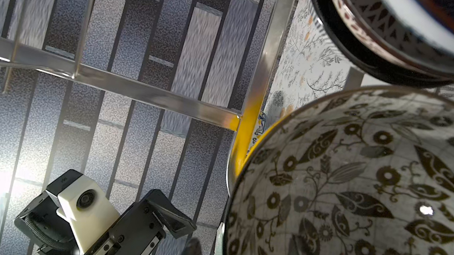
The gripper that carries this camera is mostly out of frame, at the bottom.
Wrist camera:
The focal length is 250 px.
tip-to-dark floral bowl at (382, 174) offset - 2.9in right / 0.0in up / 1.6in forward
